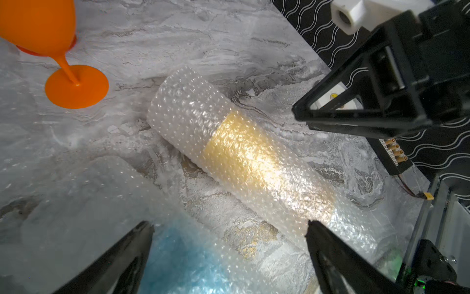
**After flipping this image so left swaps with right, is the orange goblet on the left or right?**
right

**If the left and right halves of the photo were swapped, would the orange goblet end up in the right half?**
yes

